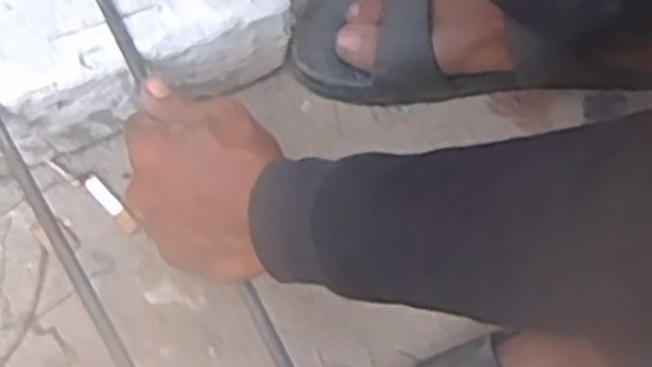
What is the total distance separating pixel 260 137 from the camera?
1.470ft

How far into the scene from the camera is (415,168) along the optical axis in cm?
37.5

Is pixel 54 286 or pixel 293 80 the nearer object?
pixel 54 286

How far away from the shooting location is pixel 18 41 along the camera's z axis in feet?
1.648

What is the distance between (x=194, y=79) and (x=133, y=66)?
6.3 cm

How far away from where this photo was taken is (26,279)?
0.558 metres

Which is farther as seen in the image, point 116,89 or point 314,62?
point 314,62

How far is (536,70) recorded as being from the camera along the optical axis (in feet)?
1.902

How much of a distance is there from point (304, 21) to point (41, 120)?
0.650 feet

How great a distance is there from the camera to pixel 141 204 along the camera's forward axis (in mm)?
458

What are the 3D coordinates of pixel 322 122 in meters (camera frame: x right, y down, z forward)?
(-0.003, -0.043, 0.609)

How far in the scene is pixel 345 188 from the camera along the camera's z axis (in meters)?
0.389

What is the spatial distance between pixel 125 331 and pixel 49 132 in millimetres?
132

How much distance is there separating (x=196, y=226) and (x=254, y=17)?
0.475 feet

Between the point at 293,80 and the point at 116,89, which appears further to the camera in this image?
the point at 293,80

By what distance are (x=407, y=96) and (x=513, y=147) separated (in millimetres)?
261

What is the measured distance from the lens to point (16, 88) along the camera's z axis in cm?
49.3

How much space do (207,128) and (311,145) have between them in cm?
16.4

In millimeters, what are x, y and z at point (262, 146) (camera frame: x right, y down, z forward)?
(-32, -19, 445)

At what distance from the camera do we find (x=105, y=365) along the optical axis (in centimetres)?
54.6

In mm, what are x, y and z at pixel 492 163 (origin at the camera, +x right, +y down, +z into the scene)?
(64, -8, 349)
